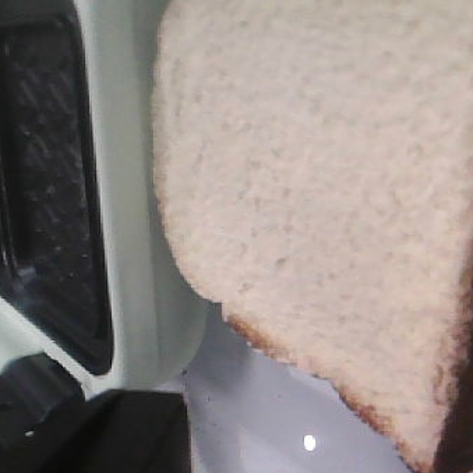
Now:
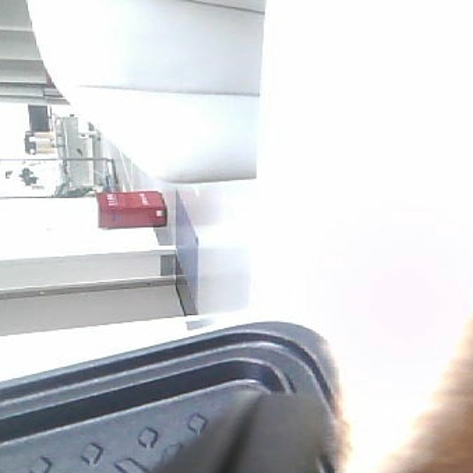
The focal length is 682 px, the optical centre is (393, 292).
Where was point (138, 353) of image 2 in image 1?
out of view
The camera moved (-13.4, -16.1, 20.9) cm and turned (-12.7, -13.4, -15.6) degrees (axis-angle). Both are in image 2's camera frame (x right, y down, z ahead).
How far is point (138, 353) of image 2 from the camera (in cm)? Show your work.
In image 1: out of view, so can't triangulate
Depth ≈ 20.3 cm
